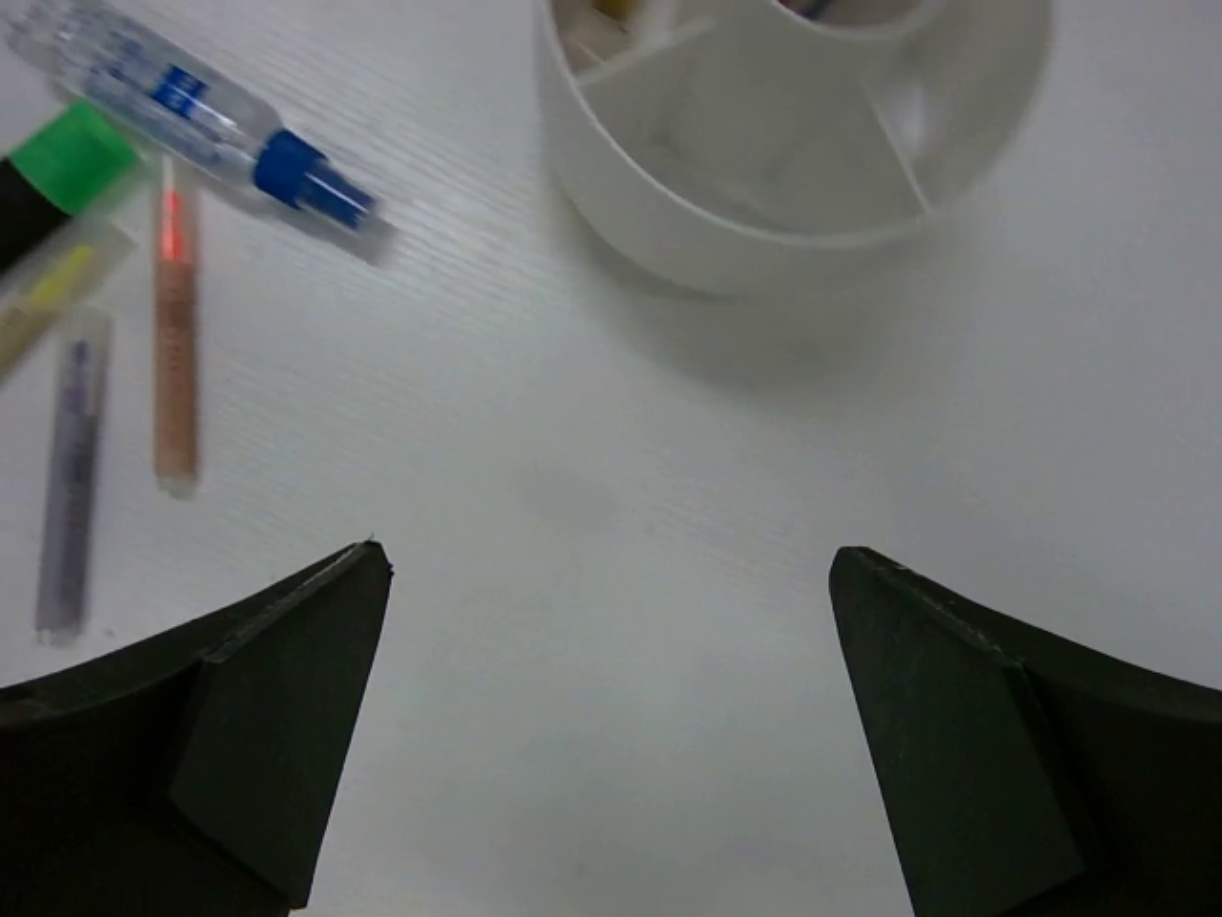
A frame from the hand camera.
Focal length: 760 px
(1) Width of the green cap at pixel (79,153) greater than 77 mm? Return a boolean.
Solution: False
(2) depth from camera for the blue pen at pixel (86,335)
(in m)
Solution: 0.266 m.
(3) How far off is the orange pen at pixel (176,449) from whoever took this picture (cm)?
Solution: 26.6 cm.
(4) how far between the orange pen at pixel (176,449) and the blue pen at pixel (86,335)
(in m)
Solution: 0.052 m.
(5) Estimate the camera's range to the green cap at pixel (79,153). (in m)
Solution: 0.254 m.
